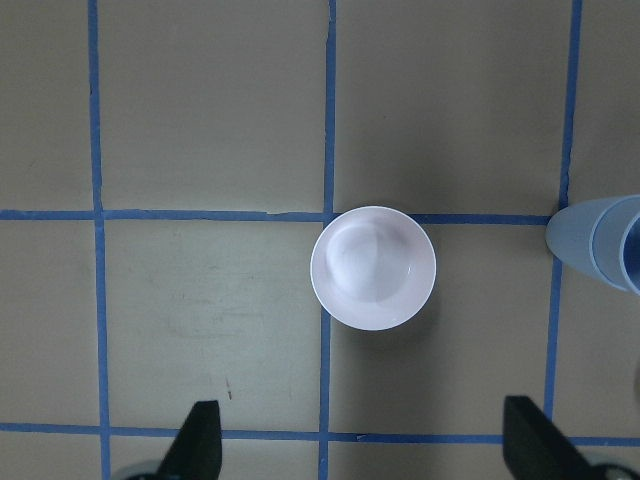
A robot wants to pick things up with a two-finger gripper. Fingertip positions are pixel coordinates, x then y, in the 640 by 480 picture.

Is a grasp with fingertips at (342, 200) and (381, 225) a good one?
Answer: No

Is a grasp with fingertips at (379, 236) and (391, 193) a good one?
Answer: Yes

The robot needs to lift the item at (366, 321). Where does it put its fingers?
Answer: [[391, 274], [448, 269]]

